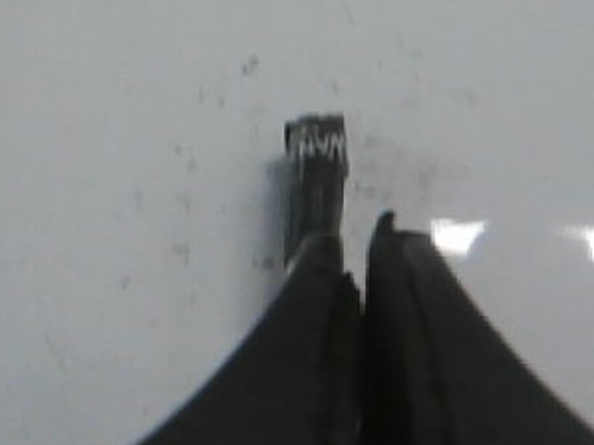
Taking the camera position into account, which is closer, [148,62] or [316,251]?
[316,251]

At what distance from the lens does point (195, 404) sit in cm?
8.6

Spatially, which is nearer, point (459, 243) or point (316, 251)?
point (316, 251)

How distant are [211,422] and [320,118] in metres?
0.245

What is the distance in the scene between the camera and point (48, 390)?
34.5cm

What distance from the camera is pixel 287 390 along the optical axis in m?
0.088

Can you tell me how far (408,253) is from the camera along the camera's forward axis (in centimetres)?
11.7

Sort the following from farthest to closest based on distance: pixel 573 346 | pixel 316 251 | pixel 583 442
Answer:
pixel 573 346, pixel 316 251, pixel 583 442

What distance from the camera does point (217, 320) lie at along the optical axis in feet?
1.123

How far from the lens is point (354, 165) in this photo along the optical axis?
34.3cm

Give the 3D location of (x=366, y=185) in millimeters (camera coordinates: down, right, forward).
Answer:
(-13, 24, 342)

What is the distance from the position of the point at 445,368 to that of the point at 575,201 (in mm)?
263

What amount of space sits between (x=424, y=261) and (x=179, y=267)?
23.5cm

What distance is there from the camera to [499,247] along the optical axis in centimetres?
33.9

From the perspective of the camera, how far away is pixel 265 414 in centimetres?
8.3

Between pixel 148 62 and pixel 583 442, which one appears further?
pixel 148 62

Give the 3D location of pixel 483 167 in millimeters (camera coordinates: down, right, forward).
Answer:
(-19, 66, 341)

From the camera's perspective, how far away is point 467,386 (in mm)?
87

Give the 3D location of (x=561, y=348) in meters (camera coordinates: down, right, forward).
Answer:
(0.043, 0.090, 0.336)

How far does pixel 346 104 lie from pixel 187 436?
27.3 centimetres

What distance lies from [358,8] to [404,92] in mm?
35

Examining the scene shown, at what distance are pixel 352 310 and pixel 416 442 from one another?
0.031 m

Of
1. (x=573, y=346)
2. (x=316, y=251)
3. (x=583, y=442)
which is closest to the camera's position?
(x=583, y=442)
